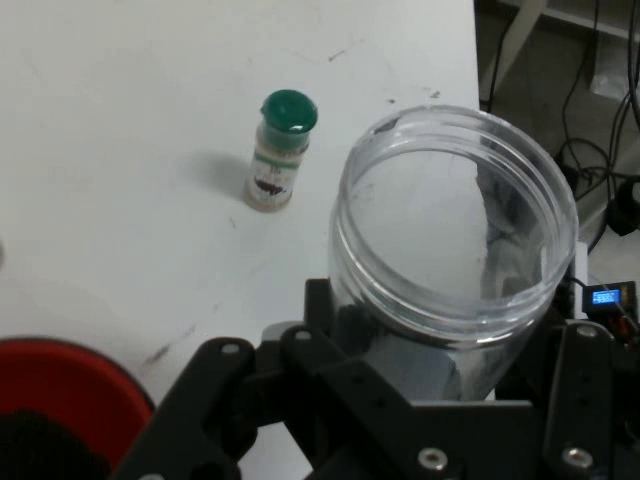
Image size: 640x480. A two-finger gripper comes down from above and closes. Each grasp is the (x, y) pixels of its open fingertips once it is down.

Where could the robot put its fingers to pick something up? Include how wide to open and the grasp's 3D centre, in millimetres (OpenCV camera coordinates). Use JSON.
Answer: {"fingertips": [[241, 127], [325, 149]], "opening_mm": 60, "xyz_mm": [-25, -69, 417]}

